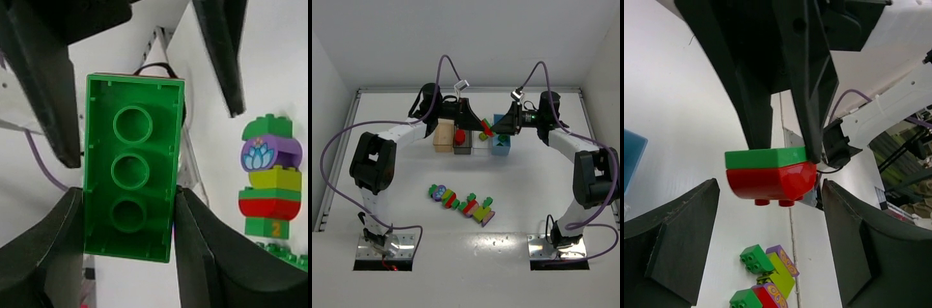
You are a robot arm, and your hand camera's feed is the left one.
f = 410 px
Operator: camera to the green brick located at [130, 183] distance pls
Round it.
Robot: Approx. 14 centimetres
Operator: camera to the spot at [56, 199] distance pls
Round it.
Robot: Approx. 134 centimetres
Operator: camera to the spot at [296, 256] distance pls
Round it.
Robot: Approx. 38 centimetres
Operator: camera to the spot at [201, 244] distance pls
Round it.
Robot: Approx. 9 centimetres
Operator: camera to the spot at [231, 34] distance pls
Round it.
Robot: Approx. 17 centimetres
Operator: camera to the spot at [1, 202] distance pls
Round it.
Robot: Approx. 129 centimetres
